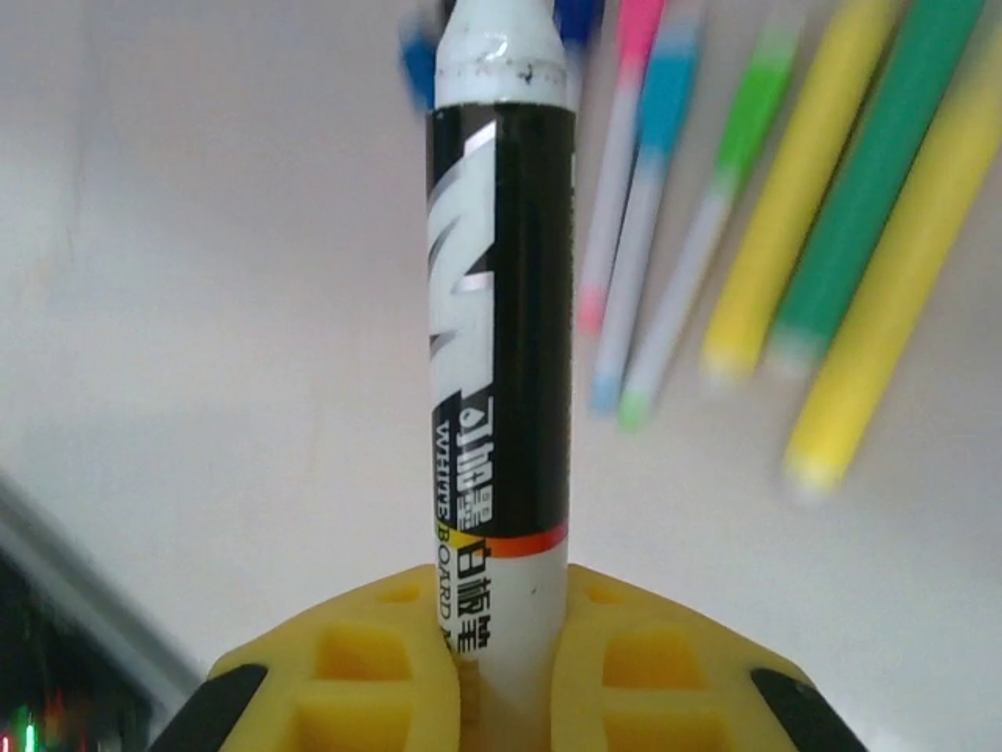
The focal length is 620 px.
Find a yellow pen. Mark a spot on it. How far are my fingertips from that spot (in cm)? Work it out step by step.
Where the fingertips would meet: at (506, 596), depth ≈ 9.4 cm
Yellow pen: at (861, 27), depth ≈ 15.1 cm
Forward = object depth − fingertip depth = 15.1 − 9.4 = 5.7 cm
Right of the fingertips ≈ 8.9 cm
Down from the fingertips ≈ -12.0 cm
Straight-line distance = √(forward² + right² + down²) = √(5.7² + 8.9² + (-12.0)²) = 16.0 cm
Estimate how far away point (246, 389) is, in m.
0.278
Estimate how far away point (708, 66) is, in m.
0.177
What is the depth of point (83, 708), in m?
0.350
